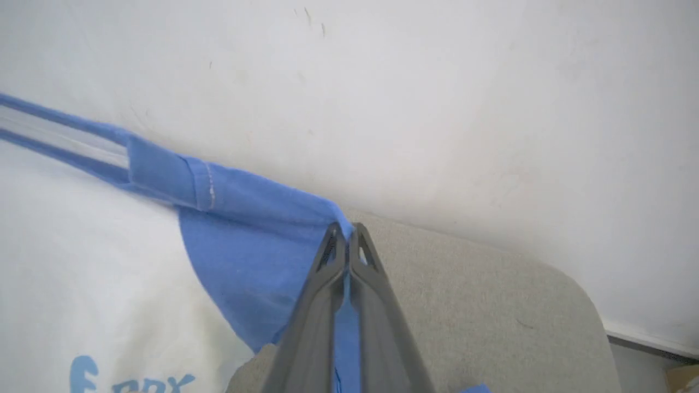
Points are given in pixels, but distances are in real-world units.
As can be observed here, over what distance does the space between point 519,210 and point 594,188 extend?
0.107m

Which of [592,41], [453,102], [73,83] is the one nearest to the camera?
[592,41]

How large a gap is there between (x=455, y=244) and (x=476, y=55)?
0.226m

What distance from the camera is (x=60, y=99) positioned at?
525mm

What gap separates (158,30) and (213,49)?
8.0 centimetres

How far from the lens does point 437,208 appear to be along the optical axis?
1.645 feet

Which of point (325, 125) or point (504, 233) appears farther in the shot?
point (504, 233)

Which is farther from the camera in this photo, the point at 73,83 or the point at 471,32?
the point at 73,83

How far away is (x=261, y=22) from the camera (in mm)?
312

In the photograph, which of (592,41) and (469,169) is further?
(469,169)

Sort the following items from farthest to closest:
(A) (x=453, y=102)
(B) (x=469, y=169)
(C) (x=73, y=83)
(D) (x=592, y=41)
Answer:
(C) (x=73, y=83)
(B) (x=469, y=169)
(A) (x=453, y=102)
(D) (x=592, y=41)

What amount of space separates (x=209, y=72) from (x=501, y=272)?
48.3cm

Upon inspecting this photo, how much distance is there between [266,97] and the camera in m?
0.398

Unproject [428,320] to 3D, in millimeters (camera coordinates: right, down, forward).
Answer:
(86, 133, 284)

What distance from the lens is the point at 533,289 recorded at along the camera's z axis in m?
0.326

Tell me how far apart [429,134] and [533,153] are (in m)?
0.142

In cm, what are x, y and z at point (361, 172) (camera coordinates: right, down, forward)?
(2.6, -4.0, 47.6)

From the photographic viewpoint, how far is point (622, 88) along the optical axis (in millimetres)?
270

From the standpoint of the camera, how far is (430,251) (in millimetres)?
342

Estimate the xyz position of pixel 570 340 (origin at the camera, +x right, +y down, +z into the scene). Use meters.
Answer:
(0.253, 0.164, 0.293)

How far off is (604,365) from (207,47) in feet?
2.034

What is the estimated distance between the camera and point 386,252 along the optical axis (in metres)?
0.334

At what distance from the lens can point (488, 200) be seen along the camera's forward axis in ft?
1.488
